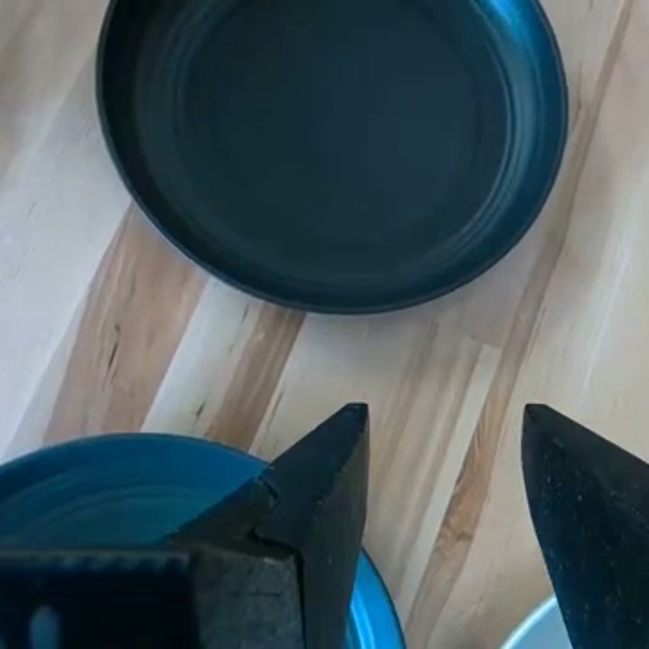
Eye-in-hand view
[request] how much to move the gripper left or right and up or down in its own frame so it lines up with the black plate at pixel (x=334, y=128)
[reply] 41 mm left, 51 mm up
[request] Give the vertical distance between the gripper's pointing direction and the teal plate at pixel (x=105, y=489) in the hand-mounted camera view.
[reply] 76 mm down
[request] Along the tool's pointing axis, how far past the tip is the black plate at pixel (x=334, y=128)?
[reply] about 183 mm
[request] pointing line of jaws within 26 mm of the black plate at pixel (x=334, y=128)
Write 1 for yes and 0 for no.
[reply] 0
